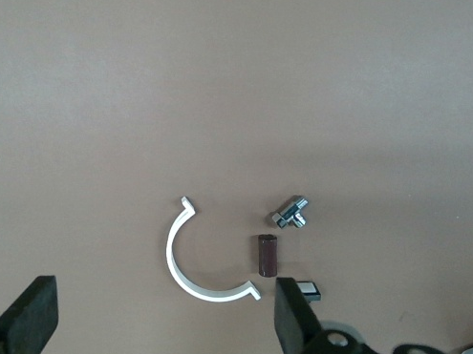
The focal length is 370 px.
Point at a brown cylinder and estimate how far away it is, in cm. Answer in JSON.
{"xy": [268, 240], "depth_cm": 57.3}
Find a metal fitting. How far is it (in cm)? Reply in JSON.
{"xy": [291, 216], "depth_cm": 57.0}
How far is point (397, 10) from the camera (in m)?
0.552
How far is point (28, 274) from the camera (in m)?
0.605
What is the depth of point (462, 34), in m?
0.555
